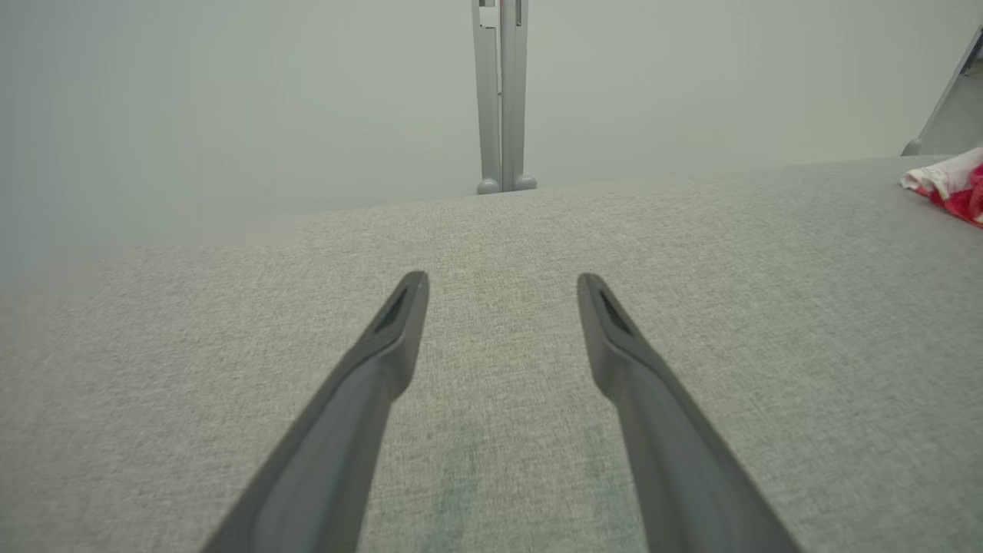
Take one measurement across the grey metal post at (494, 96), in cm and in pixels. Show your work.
True span ≈ 7.4 cm
Opposite edges: (477, 97), (524, 95)
Span in the image = √((524 - 477)² + (97 - 95)²) = 47 px
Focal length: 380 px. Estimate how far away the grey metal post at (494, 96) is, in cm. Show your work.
Depth = focal length · true span / span in the image = 380 · 7.4 / 47 = 59.8 cm
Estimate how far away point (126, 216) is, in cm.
55.0
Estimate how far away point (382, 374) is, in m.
0.076
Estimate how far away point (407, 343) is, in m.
0.084
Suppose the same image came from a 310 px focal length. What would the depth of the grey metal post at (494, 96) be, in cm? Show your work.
Depth = focal length · true span / span in the image = 310 · 7.4 / 47 = 48.8 cm
